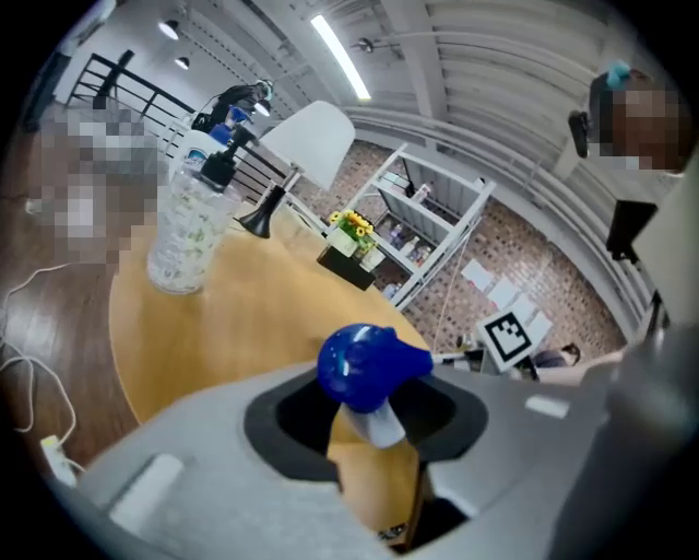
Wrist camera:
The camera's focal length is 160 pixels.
**Question:** Could you estimate how far the spot at pixel (497, 171) is from the camera? Measure in centimetres. Reply in plain English.
**Answer:** Estimated at 146 centimeters.

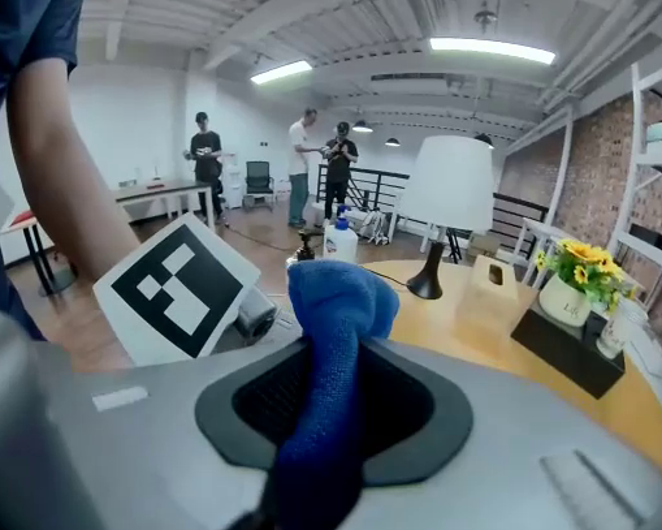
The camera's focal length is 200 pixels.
**Question:** Could you estimate how far the spot at pixel (364, 222) is from the camera? Measure in centimetres. Reply in plain English.
**Answer:** Estimated at 269 centimeters.

